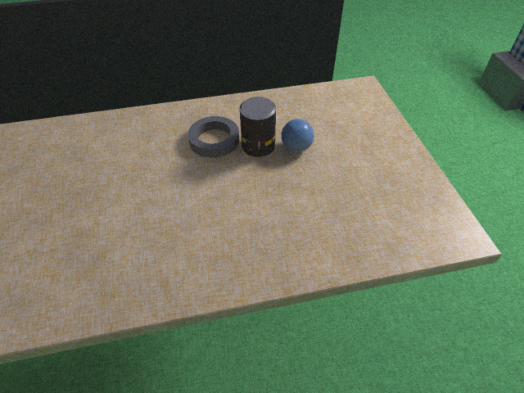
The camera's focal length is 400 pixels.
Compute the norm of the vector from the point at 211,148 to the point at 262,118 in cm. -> 13.7 cm
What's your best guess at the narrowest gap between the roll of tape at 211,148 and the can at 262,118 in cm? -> 0.9 cm
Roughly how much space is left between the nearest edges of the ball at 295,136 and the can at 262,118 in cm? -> 1.2 cm
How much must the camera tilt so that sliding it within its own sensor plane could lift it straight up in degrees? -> 49 degrees
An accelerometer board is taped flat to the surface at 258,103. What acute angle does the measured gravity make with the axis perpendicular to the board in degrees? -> 0 degrees
